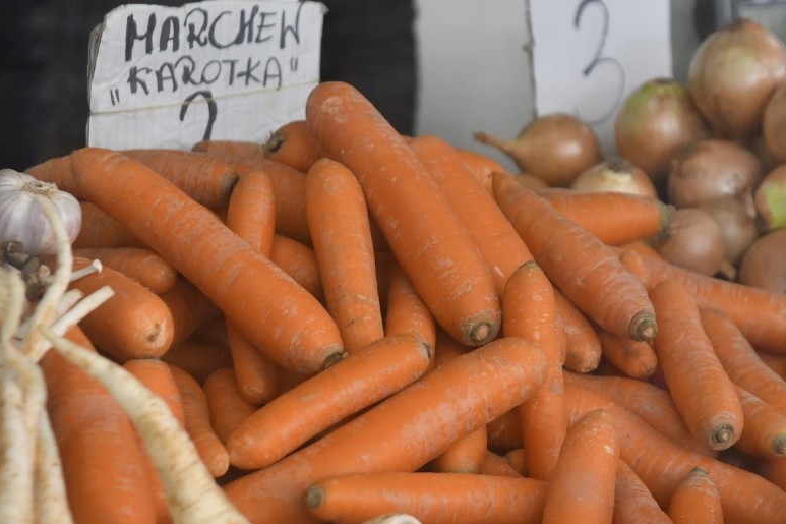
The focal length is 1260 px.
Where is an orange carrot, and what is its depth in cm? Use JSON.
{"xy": [213, 259], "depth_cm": 62.3}
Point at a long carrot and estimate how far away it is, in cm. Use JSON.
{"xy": [391, 432], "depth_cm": 57.5}
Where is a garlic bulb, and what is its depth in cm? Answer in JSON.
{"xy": [25, 212], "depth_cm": 61.6}
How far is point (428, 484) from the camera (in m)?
0.568
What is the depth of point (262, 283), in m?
0.610
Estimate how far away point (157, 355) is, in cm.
59.4
